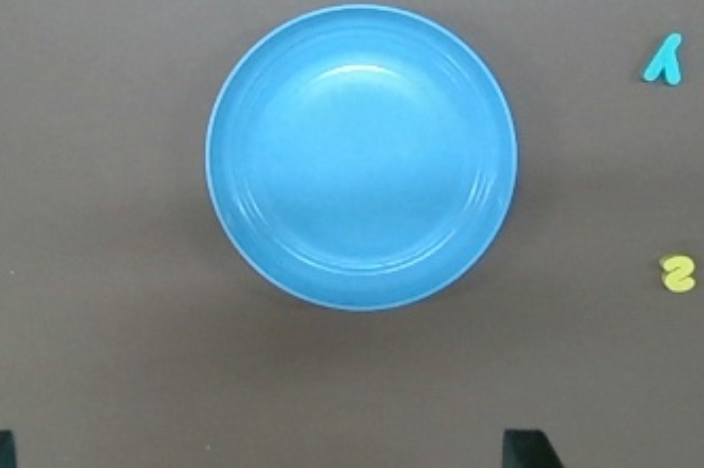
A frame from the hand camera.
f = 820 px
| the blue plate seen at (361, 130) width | 198 millimetres |
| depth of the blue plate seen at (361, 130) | 540 millimetres |
